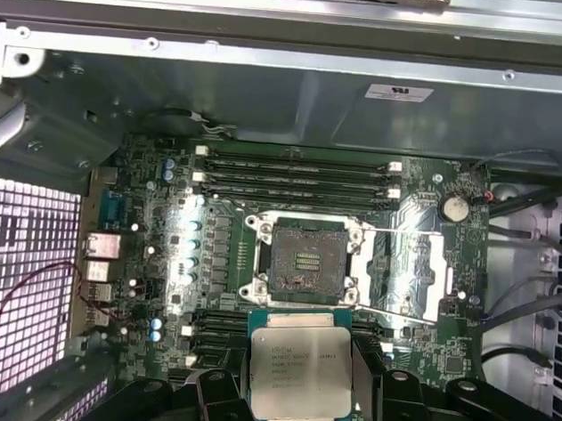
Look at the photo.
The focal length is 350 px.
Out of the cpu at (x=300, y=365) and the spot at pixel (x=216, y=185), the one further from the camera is the spot at pixel (x=216, y=185).
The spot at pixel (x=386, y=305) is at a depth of 28 cm.
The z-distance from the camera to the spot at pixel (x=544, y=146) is 23 cm.
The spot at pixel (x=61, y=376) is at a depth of 23 cm.
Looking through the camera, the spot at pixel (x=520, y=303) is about 29 cm away.
